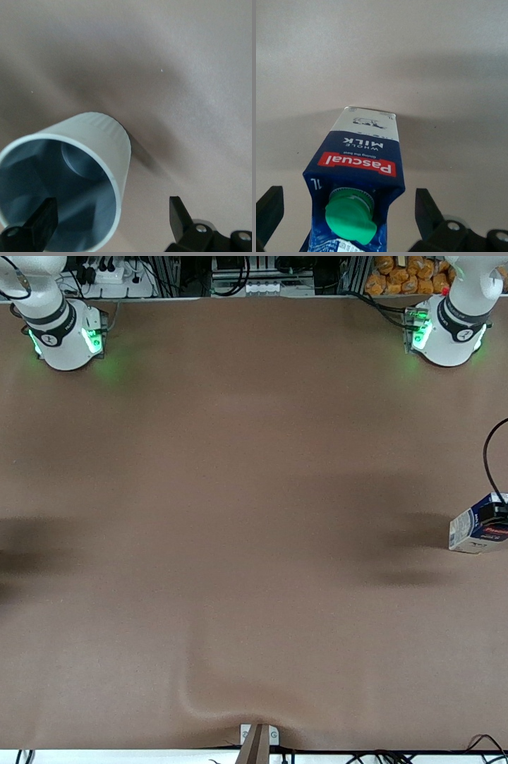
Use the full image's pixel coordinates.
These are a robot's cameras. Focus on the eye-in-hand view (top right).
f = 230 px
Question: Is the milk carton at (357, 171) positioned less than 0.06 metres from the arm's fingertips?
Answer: Yes

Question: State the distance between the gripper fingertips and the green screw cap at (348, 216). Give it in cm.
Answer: It measures 1.9 centimetres.

